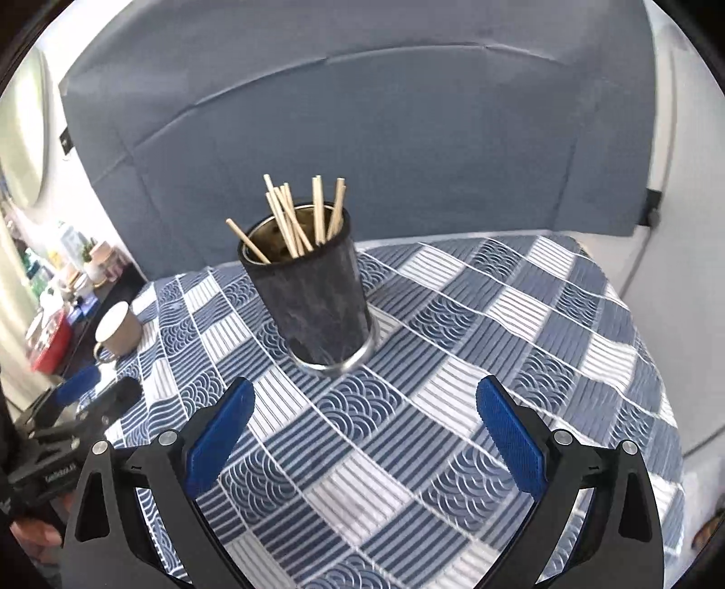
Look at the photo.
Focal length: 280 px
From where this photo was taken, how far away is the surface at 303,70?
around 26.8 centimeters
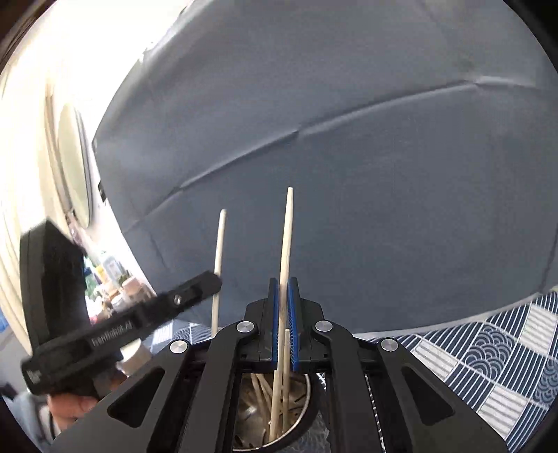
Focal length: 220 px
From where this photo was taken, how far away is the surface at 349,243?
around 24.5 centimeters
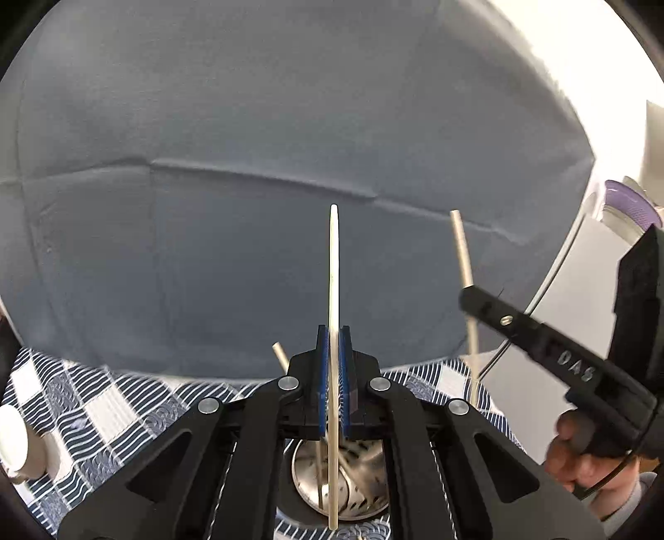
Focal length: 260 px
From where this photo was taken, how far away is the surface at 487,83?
around 19.0 centimeters
